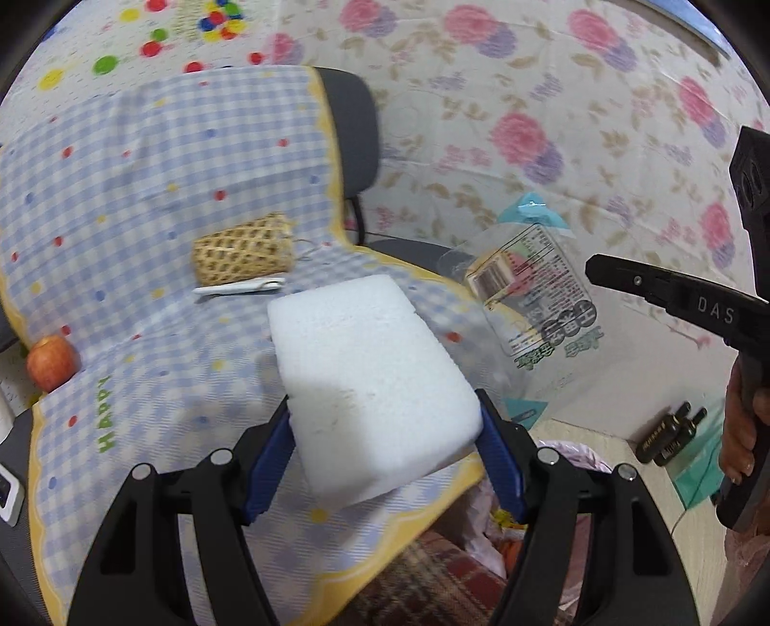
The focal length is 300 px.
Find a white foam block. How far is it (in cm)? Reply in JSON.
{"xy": [371, 381], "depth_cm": 11.0}
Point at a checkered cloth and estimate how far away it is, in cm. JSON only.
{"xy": [145, 193], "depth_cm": 26.1}
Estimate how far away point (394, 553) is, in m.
0.180
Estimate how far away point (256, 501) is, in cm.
6.5
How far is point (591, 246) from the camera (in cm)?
48.9
